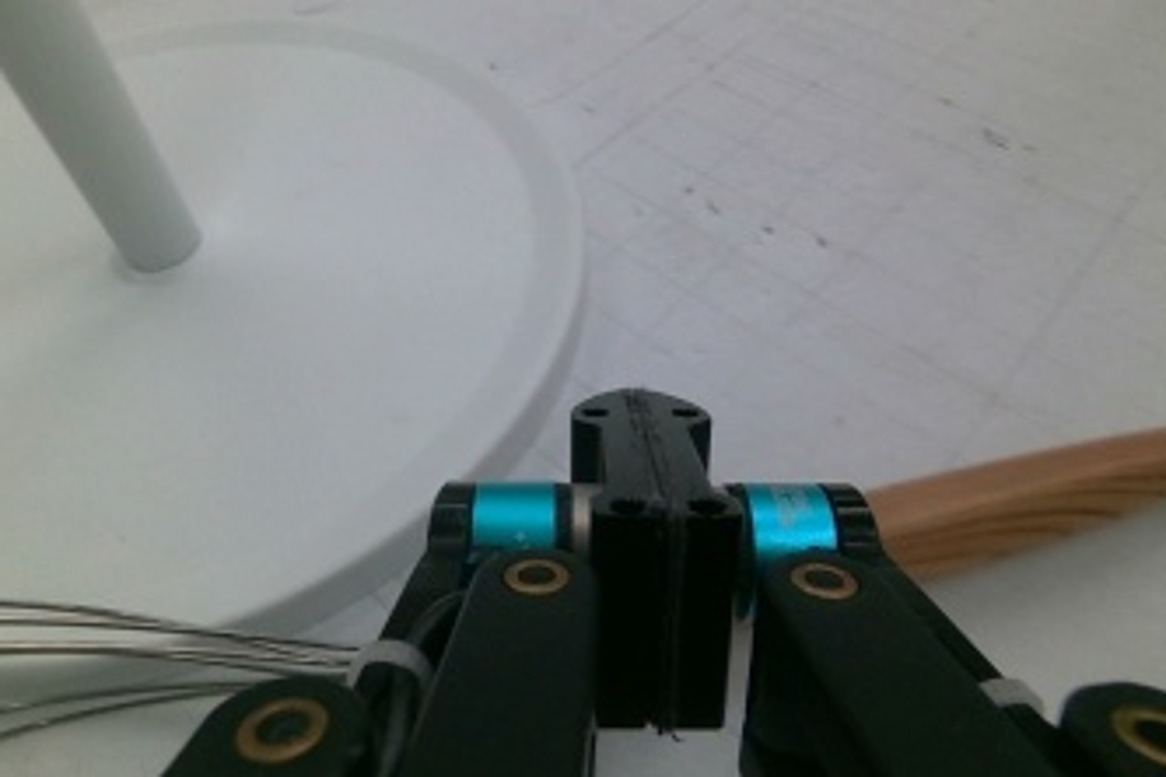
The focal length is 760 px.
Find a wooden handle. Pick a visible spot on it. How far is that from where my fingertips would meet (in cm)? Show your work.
Where the fingertips would meet: pixel (625, 470), depth ≈ 11.4 cm
Wooden handle: pixel (961, 516), depth ≈ 12.8 cm
Forward = object depth - fingertip depth = 12.8 - 11.4 = 1.4 cm
Right of the fingertips ≈ 5.8 cm
Down from the fingertips ≈ 0.9 cm
Straight-line distance = sqrt(forward^2 + right^2 + down^2) = sqrt(1.4^2 + 5.8^2 + 0.9^2) = 6.0 cm
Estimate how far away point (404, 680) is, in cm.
6.2
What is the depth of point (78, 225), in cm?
19.2
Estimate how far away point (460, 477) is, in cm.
15.1
